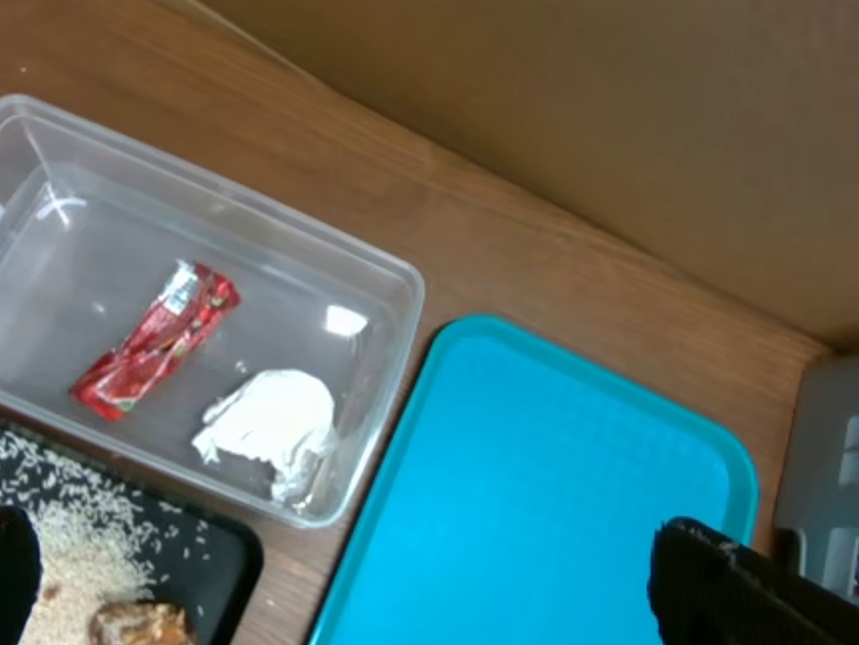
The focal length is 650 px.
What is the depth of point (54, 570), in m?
0.439
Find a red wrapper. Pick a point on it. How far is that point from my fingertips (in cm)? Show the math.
Where the fingertips would meet: at (341, 543), depth ≈ 9.5 cm
Red wrapper: at (197, 296), depth ≈ 47.8 cm
Forward = object depth - fingertip depth = 47.8 - 9.5 = 38.3 cm
Right of the fingertips ≈ -11.1 cm
Down from the fingertips ≈ -4.8 cm
Straight-line distance = sqrt(forward^2 + right^2 + down^2) = sqrt(38.3^2 + (-11.1)^2 + (-4.8)^2) = 40.2 cm
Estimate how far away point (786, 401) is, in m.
0.592
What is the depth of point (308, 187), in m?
0.563
